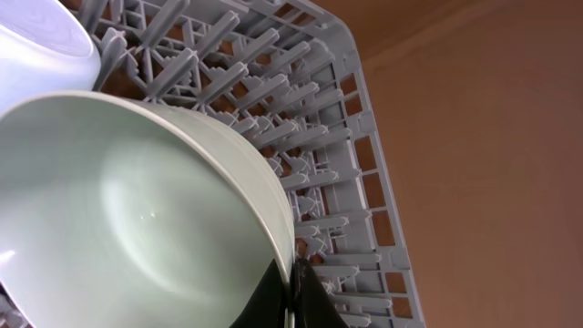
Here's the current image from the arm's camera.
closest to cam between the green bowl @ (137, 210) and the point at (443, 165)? The green bowl @ (137, 210) is in front.
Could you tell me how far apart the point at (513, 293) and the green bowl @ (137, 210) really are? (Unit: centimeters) About 54.4 centimeters, straight-line.
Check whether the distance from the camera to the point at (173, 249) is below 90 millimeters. No.
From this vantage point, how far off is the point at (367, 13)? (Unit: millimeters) It's 491 millimeters away.
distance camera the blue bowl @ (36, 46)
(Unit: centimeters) Roughly 14.6 centimeters from the viewpoint.
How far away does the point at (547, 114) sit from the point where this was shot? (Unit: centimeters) Close to 42.9 centimeters.
